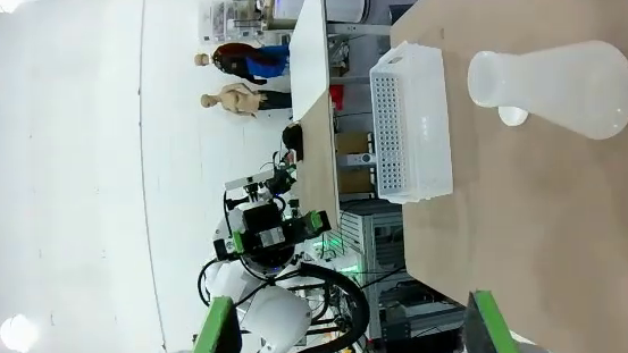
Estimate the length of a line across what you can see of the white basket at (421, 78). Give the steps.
True size ≈ 28.0 cm
Edge pixels: (404, 42), (416, 200)
Apparent size = sqrt((416 - 404)^2 + (200 - 42)^2) = 158 px
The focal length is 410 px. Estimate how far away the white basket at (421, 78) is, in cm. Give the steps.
Distance = focal length * true size / apparent size = 410 * 28.0 / 158 = 72.7 cm
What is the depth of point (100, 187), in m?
3.99
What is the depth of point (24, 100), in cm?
366.3
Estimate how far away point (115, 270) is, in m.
4.02
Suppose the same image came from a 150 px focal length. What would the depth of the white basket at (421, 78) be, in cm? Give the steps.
Distance = focal length * true size / apparent size = 150 * 28.0 / 158 = 26.6 cm
